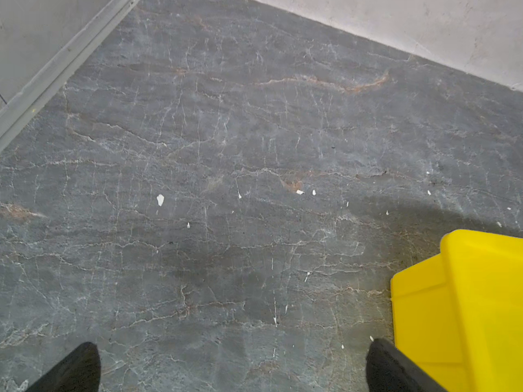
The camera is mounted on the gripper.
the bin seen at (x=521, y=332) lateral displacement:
9.4 inches to the right
